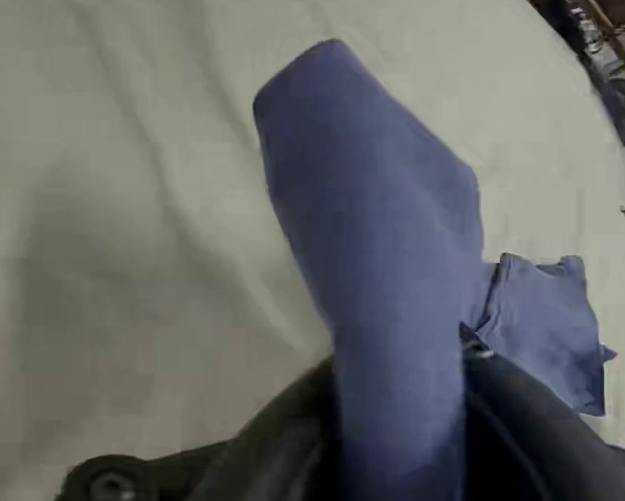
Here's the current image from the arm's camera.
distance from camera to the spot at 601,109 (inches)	39.1
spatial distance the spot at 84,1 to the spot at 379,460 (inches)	10.5
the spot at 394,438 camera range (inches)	2.9
